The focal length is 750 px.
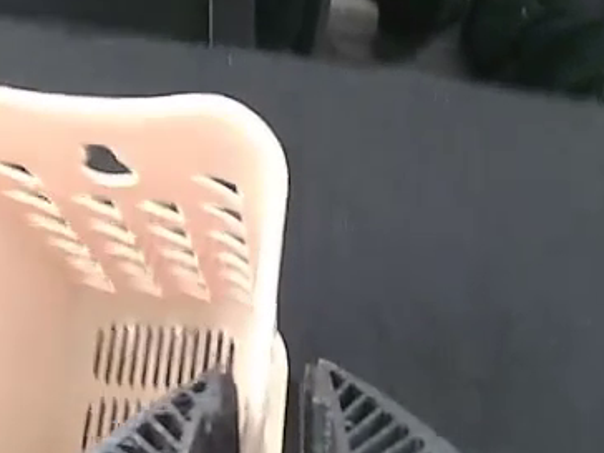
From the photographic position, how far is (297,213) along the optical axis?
0.34 metres

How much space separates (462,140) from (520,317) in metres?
0.10

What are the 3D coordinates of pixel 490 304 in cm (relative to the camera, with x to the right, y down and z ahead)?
(7.7, 3.2, 30.8)

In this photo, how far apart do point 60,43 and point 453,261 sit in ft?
0.76

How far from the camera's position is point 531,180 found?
346 mm

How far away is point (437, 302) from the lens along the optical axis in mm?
308

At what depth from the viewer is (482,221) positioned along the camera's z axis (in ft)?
1.09

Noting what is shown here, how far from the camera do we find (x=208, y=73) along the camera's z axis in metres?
0.39

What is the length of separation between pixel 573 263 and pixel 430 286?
0.204 ft

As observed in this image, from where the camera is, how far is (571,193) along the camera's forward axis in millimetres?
341

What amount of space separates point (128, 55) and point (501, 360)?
24.0 cm

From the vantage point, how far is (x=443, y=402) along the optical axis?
0.28m

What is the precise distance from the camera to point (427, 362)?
0.965ft

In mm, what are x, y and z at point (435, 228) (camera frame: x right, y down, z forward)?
(58, 1, 329)

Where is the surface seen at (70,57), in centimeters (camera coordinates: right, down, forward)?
(-11.8, -8.6, 39.0)

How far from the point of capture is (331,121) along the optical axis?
368mm

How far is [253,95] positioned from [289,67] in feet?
0.09

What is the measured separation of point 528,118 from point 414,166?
0.07m
